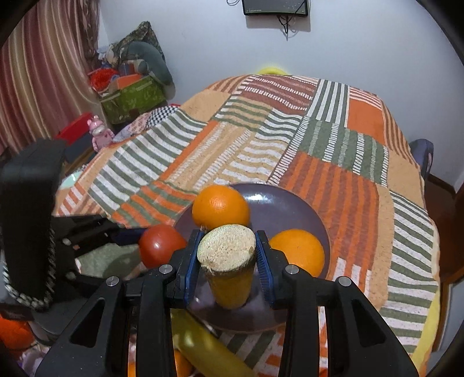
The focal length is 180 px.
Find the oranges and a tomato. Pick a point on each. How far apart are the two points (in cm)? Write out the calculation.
Oranges: pixel (220, 207), depth ~ 18.2 cm
Tomato: pixel (161, 245), depth ~ 14.1 cm
Difference in the image plane ~ 5.8 cm
Depth difference = 18.2 - 14.1 = 4.1 cm
Total distance = sqrt(difference in the image plane**2 + depth difference**2) = sqrt(5.8**2 + 4.1**2) = 7.1 cm
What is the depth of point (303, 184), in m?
0.27
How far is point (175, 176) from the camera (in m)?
0.31
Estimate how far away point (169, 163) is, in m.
0.35
